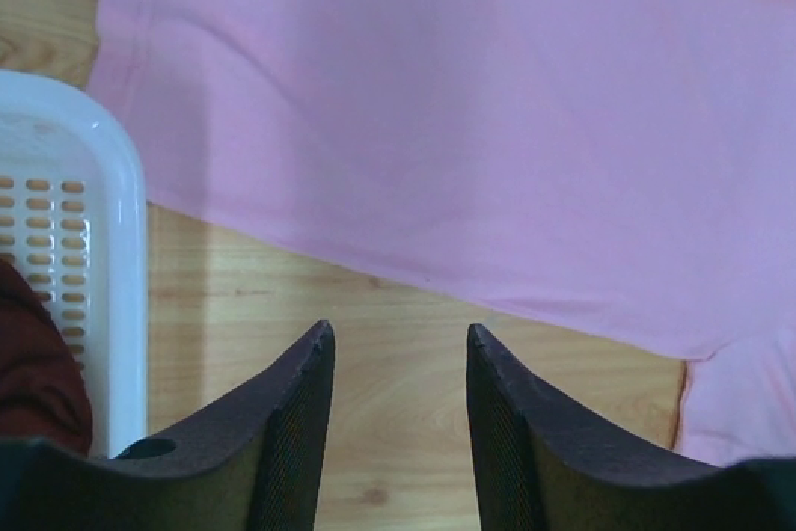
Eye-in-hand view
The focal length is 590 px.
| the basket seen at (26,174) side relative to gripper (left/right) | left |
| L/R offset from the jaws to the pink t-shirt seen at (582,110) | right: 4 in |
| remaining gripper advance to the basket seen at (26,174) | 5 in |
